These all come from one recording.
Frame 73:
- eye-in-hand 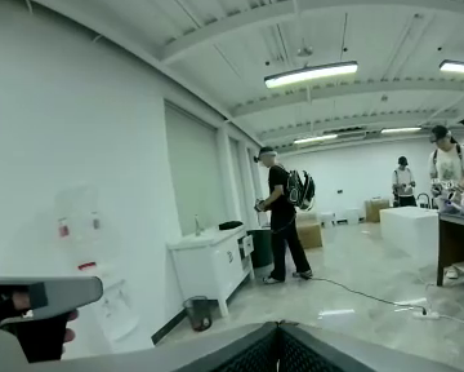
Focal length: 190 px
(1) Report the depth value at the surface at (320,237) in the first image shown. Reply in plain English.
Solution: 3.49 m or so.
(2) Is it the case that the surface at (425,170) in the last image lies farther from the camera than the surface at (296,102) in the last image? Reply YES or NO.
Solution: YES.
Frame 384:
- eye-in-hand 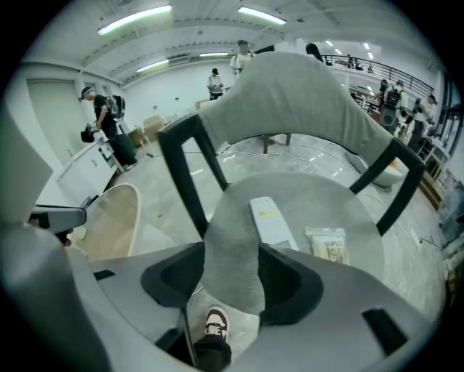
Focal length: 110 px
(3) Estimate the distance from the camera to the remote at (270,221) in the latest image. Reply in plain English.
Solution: Estimated at 0.19 m.
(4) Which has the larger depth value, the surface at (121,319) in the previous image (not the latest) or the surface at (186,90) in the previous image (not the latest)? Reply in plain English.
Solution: The surface at (186,90) in the previous image (not the latest) is the more distant one.
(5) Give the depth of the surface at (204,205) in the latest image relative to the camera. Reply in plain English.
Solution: Approximately 0.84 m.
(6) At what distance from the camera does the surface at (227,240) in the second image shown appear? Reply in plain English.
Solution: The camera is 0.20 m from the surface at (227,240) in the second image shown.
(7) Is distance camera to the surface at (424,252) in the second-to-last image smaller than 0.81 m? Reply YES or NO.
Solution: NO.
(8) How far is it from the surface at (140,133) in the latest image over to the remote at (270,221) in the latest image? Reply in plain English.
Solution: Close to 4.20 m.
